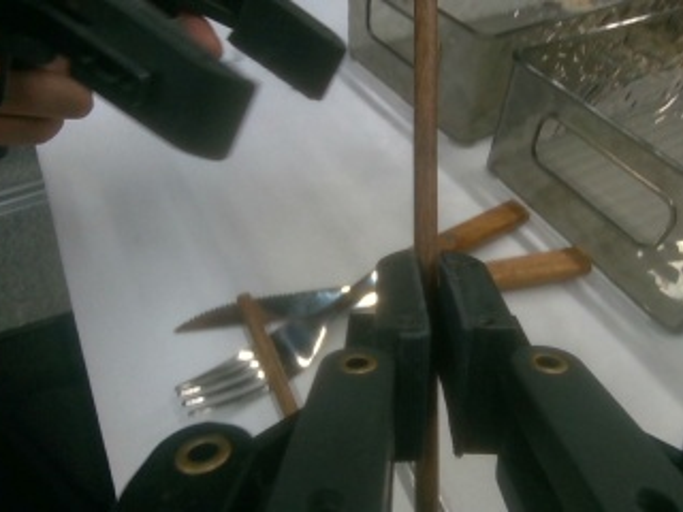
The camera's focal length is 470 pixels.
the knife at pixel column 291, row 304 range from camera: 22.6 centimeters
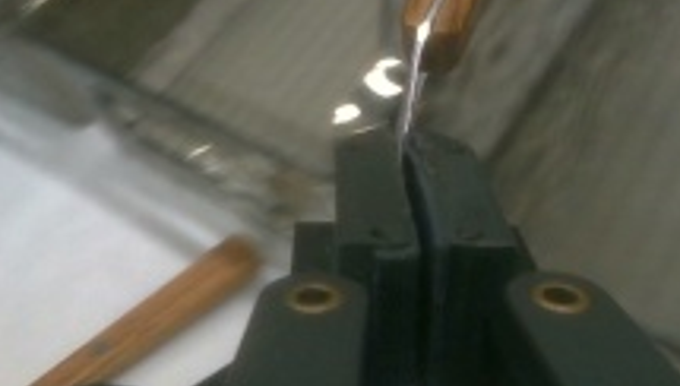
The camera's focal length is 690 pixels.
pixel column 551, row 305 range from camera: 7.0 centimeters
